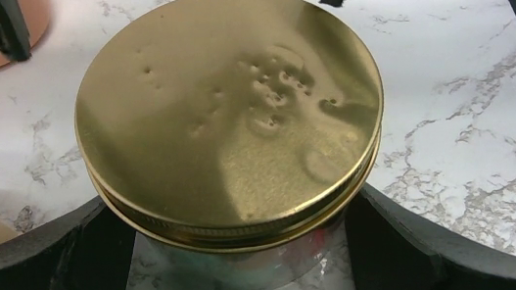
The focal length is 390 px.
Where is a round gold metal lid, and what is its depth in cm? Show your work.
Location: (228, 110)
Opposite edges: (75, 109), (381, 109)
Apparent span = 381 - 75 = 306 px
Actual span ≈ 7.9 cm
Depth = focal length × actual span / apparent span = 390 × 7.9 / 306 = 10.1 cm
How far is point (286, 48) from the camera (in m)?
0.108
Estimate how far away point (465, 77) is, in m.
0.183
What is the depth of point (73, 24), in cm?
23.0
